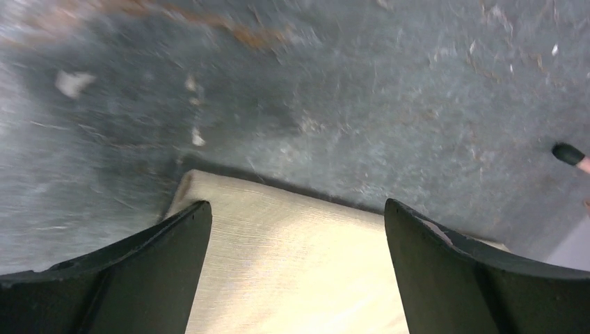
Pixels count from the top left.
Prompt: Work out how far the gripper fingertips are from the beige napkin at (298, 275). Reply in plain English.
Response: From the fingertips, the distance to the beige napkin at (298, 275) comes to 95mm.

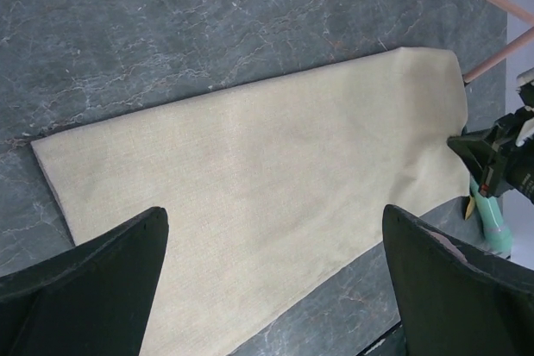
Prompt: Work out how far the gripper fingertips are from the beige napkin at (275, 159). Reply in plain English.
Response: From the fingertips, the distance to the beige napkin at (275, 159) comes to 232mm.

